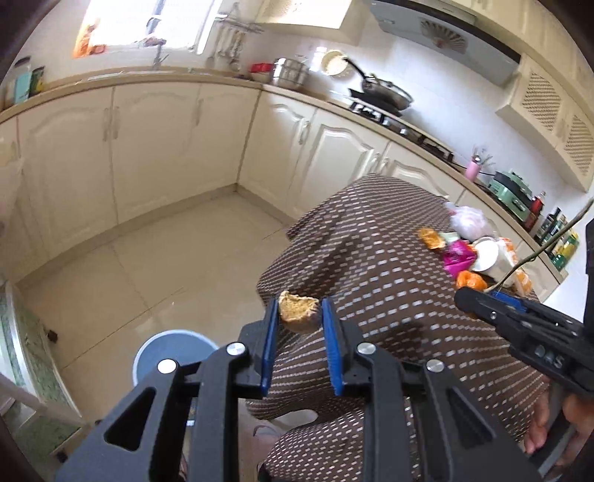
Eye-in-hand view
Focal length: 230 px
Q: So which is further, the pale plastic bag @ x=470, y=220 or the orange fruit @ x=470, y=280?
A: The pale plastic bag is deeper.
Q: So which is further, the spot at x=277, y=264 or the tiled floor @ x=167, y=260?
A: The tiled floor @ x=167, y=260 is deeper.
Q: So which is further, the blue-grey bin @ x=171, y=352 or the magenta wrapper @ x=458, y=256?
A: The blue-grey bin is deeper.
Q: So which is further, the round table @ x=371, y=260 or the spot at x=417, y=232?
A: The spot at x=417, y=232 is deeper.
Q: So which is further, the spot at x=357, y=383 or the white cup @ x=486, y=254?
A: The white cup @ x=486, y=254 is deeper.
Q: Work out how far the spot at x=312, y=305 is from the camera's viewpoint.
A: 11.7 centimeters or so.
